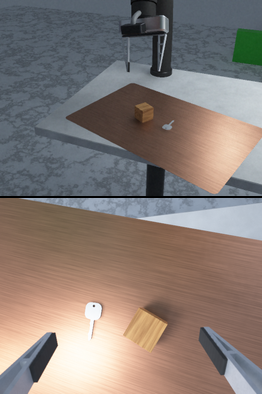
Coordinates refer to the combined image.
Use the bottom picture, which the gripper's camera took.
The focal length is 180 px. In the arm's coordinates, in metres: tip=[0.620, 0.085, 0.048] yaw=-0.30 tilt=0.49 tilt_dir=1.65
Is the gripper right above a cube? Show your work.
Cube: at (145, 329)
Going straight down, the gripper lands at: (146, 322)
Gap right in the picture ≈ -0.002 m
Gap up in the picture ≈ -0.009 m
Picture right, in the arm's axes = (cos(yaw), sin(yaw)) = (cos(-0.30), sin(-0.30)) = (0.955, -0.296)
Picture up, in the arm's axes = (-sin(yaw), cos(yaw)) = (0.296, 0.955)
Move = gap right × picture right + gap up × picture up = -0.002 × (0.955, -0.296) + (-0.009) × (0.296, 0.955) = (-0.005, -0.008) m
Target = tip + move = (0.620, 0.085) + (-0.005, -0.008) = (0.615, 0.077) m
Distance to move = √((-0.005)² + (-0.008)²) = 0.009 m
Lined up (within 0.02 m)? 0.009 < 0.02, so yes
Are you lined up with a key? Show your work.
Key: at (92, 315)
Going straight down, the gripper lands at: (146, 322)
Gap right in the picture ≈ -0.086 m
Gap up in the picture ≈ 0.009 m
Picture right, in the arm's axes = (cos(yaw), sin(yaw)) = (cos(-0.30), sin(-0.30)) = (0.955, -0.296)
Picture up, in the arm's axes = (-sin(yaw), cos(yaw)) = (0.296, 0.955)
Move = gap right × picture right + gap up × picture up = -0.086 × (0.955, -0.296) + 0.009 × (0.296, 0.955) = (-0.079, 0.034) m
Target = tip + move = (0.620, 0.085) + (-0.079, 0.034) = (0.541, 0.119) m
Distance to move = √((-0.079)² + 0.034²) = 0.086 m
Lined up (within 0.02 m)? 0.086 ≥ 0.02, so no
